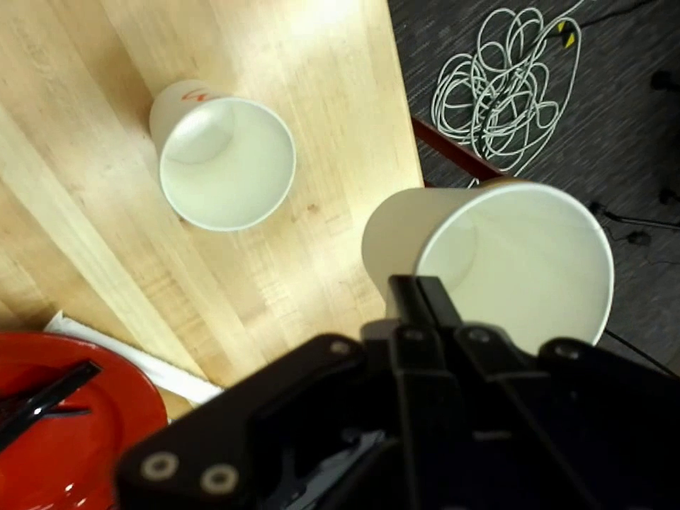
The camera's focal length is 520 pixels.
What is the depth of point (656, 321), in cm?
314.8
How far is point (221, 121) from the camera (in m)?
0.356
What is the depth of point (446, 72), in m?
1.688
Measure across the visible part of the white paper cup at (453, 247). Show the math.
Real size: about 10.5 cm
Edges: (366, 225), (613, 288)
Size in pixels = sqrt((613 - 366)^2 + (288 - 225)^2) = 255 px
